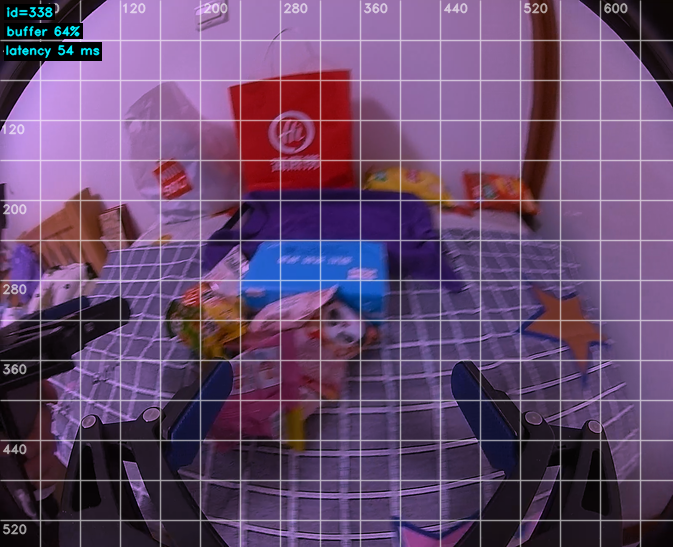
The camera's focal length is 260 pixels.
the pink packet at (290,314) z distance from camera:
21.9 cm
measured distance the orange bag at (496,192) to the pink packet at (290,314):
53.3 cm
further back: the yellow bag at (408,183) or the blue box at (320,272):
the yellow bag
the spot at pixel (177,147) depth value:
37.6 cm
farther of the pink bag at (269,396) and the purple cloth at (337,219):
the purple cloth
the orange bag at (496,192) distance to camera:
48.4 cm
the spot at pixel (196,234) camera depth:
45.6 cm
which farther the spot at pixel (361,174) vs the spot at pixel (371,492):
the spot at pixel (361,174)
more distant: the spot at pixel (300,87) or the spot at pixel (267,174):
the spot at pixel (267,174)
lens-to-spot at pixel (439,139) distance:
51.8 cm
